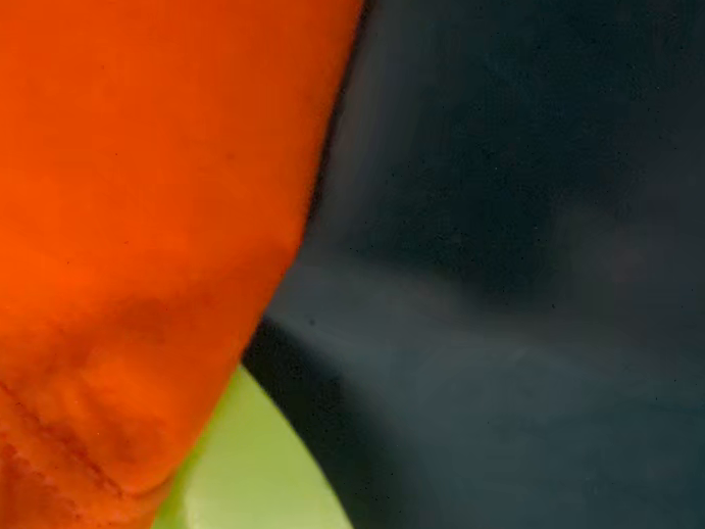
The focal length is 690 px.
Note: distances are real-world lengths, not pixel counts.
From point (619, 95) to point (36, 416) it is 10.6 cm.
Along the optical axis, point (318, 420) is offset behind point (36, 416) by 2.1 cm.
The z-distance from the camera to point (519, 417) is 13.2 cm.
